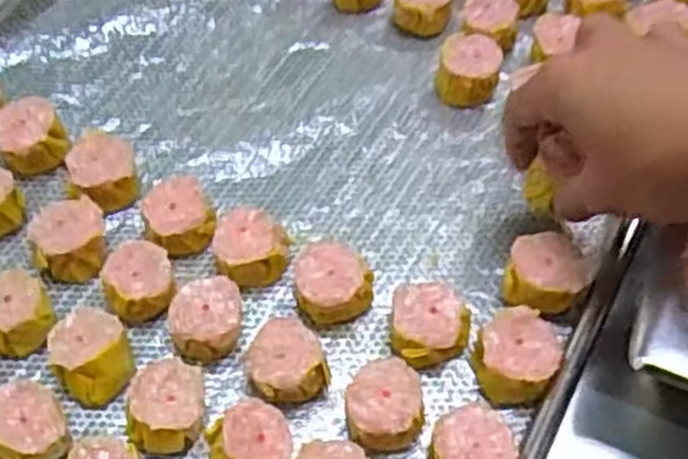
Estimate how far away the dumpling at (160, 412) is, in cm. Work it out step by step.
Opposite edges: (166, 358), (166, 456)
Actual size ≈ 4.7 cm
Size in pixels = 456 - 358 = 98 px
Focal length ≈ 860 px
Distance = focal length × actual size / size in pixels = 860 × 4.7 / 98 = 41.2 cm
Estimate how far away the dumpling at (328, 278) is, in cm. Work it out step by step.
Opposite edges: (329, 240), (329, 326)
Actual size ≈ 4.5 cm
Size in pixels = 326 - 240 = 86 px
Distance = focal length × actual size / size in pixels = 860 × 4.5 / 86 = 45.0 cm
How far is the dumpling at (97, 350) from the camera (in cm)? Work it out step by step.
Opposite edges: (91, 306), (91, 408)
Actual size ≈ 5.0 cm
Size in pixels = 408 - 306 = 102 px
Distance = focal length × actual size / size in pixels = 860 × 5.0 / 102 = 42.2 cm
